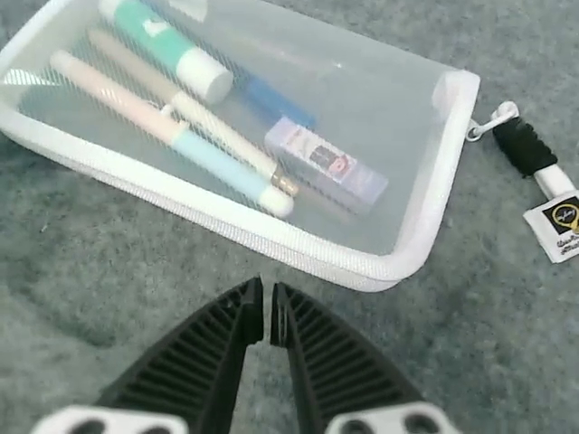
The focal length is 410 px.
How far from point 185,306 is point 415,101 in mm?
167

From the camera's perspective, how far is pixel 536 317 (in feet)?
0.61

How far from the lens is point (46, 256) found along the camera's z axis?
17.3 cm

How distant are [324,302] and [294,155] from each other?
0.248 feet

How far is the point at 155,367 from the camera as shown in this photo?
3.59 inches

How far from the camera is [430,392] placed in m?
0.17

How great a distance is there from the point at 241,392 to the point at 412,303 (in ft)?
0.27

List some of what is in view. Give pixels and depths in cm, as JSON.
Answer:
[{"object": "green-and-white marker", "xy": [168, 45], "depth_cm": 22.2}, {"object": "small eraser", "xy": [326, 162], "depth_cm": 20.7}, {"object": "yellow tag", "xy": [561, 218], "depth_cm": 20.5}]

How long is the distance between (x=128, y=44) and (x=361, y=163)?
0.14 m

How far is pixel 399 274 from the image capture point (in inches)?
6.40

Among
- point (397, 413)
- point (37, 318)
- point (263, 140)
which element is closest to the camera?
point (397, 413)

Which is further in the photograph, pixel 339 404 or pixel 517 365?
pixel 517 365

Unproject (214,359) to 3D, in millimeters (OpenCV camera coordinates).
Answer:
(-19, 33, 96)

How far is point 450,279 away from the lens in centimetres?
18.9

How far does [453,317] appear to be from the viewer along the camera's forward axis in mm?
182

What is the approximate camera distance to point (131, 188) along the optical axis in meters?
0.18

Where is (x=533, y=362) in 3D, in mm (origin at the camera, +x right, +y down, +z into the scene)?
(102, 62, 177)

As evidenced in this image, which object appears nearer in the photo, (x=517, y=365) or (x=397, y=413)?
(x=397, y=413)
